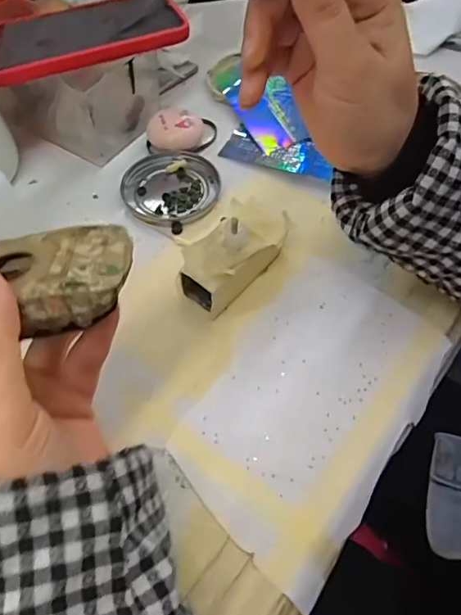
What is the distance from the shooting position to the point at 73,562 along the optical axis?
0.511ft

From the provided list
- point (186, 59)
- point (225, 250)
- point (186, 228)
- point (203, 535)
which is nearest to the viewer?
point (203, 535)

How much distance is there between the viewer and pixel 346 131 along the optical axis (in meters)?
0.25

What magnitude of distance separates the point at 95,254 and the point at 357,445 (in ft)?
0.61

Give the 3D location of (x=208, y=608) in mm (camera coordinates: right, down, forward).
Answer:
(-11, 142, 239)

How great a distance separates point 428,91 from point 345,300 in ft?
0.45

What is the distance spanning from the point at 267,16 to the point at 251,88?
31mm

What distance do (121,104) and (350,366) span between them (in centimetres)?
28.6

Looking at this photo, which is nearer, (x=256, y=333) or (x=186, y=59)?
(x=256, y=333)

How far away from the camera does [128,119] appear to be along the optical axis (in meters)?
0.43

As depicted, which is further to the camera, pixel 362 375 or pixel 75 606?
pixel 362 375

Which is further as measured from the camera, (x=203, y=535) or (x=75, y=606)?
(x=203, y=535)

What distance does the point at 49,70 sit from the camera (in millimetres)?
368

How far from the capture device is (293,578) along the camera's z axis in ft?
0.83

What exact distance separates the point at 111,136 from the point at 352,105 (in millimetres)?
250

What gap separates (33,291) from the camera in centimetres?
18.2

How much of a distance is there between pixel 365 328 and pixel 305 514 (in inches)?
4.92

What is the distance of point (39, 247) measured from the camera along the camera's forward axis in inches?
8.18

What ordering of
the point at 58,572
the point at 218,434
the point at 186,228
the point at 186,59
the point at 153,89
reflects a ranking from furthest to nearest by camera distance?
the point at 186,59 → the point at 153,89 → the point at 186,228 → the point at 218,434 → the point at 58,572

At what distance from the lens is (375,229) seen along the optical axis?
28.3 centimetres

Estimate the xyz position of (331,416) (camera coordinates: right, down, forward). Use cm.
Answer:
(5.8, 6.3, 30.0)

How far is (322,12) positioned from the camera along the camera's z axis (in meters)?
0.21

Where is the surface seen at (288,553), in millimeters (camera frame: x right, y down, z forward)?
(28, 123, 257)
